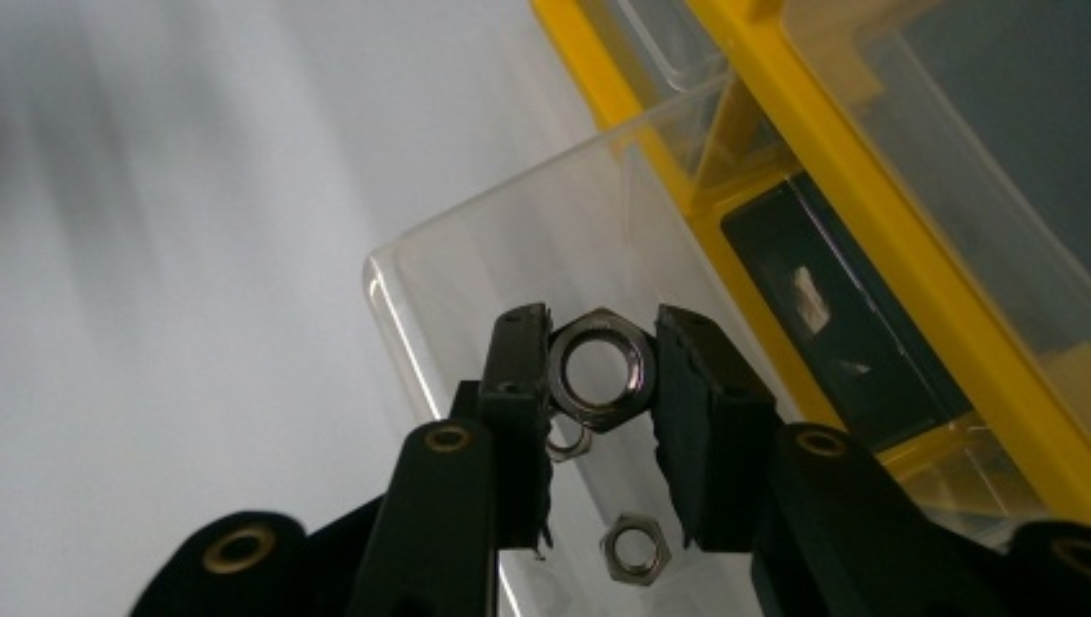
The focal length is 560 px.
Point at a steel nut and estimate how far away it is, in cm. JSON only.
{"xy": [634, 523], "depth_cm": 18.4}
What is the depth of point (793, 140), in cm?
12.9
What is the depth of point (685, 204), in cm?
21.3
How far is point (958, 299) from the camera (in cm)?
11.0
